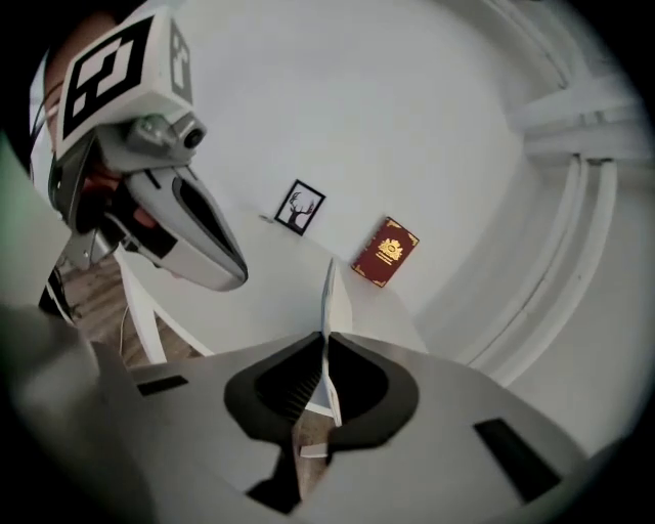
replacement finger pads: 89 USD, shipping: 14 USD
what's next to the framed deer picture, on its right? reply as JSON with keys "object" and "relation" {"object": "dark red book with gold design", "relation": "next to"}
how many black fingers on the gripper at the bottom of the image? There are two black fingers.
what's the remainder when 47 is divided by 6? The remainder is 5.
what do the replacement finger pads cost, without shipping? The replacement finger pads cost 89 USD.
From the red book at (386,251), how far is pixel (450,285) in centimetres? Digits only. 44.4
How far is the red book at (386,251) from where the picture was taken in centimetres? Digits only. 64.0
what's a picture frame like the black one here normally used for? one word Display
